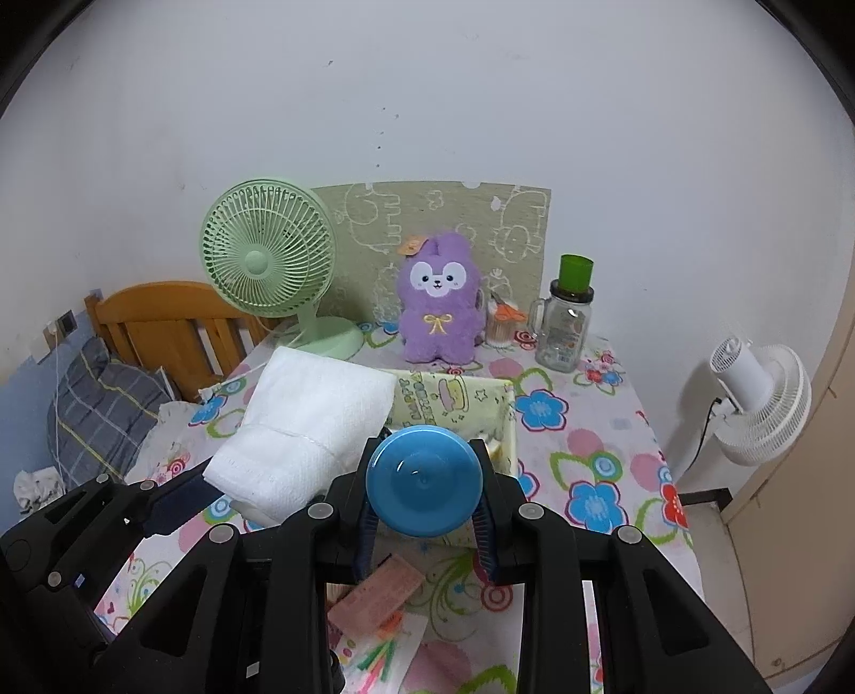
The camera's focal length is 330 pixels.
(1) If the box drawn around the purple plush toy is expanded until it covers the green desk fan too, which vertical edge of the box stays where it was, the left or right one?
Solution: right
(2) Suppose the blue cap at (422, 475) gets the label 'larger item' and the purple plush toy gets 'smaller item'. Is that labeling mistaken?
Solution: yes
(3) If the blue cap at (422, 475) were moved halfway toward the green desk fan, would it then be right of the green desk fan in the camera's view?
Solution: yes
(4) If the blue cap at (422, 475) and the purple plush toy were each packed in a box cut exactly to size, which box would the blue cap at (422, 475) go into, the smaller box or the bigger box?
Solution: the smaller box
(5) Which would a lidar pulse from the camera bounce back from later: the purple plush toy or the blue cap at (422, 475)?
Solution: the purple plush toy
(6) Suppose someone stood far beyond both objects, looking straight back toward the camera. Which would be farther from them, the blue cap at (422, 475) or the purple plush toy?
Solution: the blue cap
